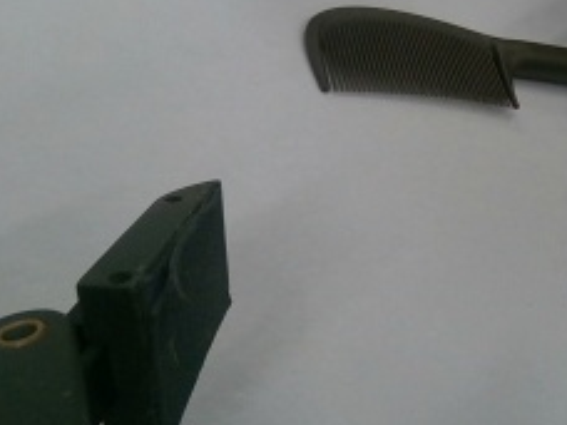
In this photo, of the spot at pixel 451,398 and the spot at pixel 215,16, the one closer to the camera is the spot at pixel 451,398.
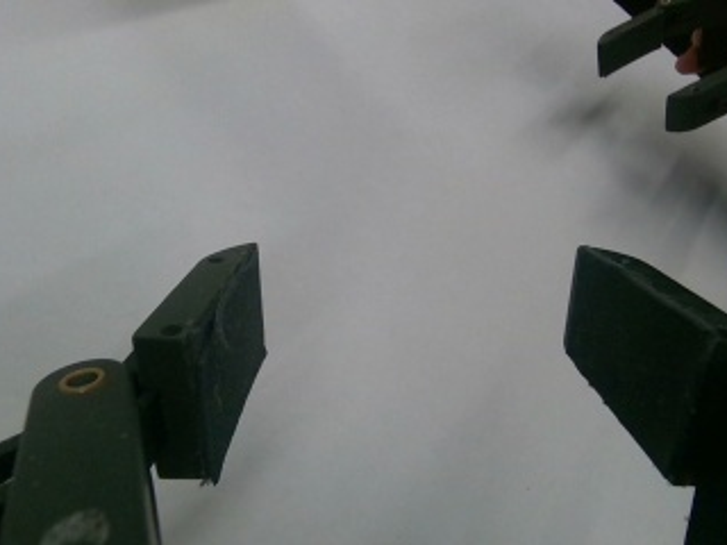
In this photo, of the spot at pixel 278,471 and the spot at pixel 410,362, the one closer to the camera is the spot at pixel 278,471.
